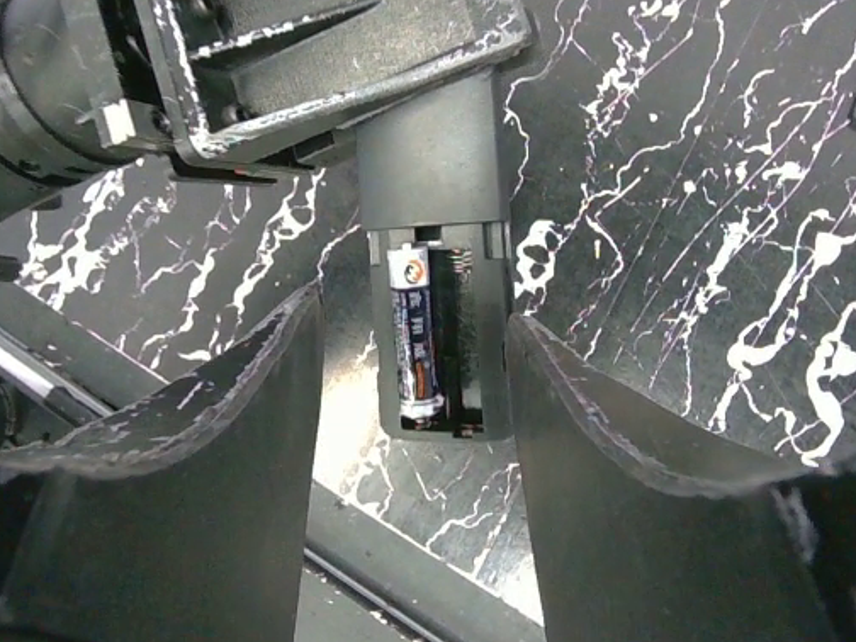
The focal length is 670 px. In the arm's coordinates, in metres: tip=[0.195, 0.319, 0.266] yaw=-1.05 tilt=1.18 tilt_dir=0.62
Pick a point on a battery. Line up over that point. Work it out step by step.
Battery: pixel (408, 264)
Spot straight below the gripper: (424, 345)
Offset right in the picture ~ -0.002 m
Offset up in the picture ~ 0.018 m
Picture right, in the arm's axes = (cos(yaw), sin(yaw)) = (cos(-1.05), sin(-1.05)) = (0.498, -0.867)
Picture up, in the arm's axes = (-sin(yaw), cos(yaw)) = (0.867, 0.498)
Move = offset right * picture right + offset up * picture up = -0.002 * (0.498, -0.867) + 0.018 * (0.867, 0.498) = (0.015, 0.011) m
Target = tip + move = (0.195, 0.319) + (0.015, 0.011) = (0.210, 0.330) m
Distance to move = sqrt(0.015**2 + 0.011**2) = 0.019 m
Already lined up (within 0.02 m)? 0.019 < 0.02, so yes
